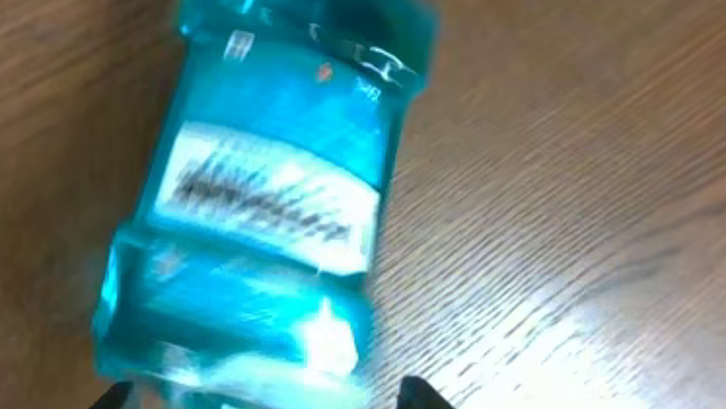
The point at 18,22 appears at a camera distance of 7 in.
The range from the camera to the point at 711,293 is 12 in.
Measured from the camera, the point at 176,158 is 6 in away.
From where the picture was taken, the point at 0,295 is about 7 in away.
